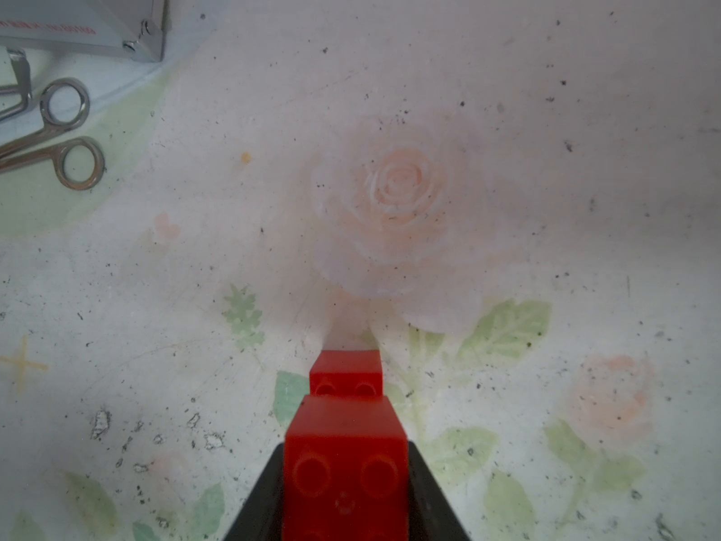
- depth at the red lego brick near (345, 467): 7.4 cm
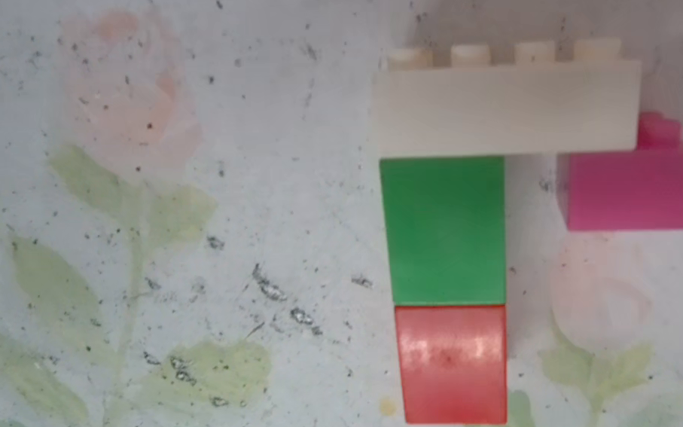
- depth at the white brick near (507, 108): 11.8 cm
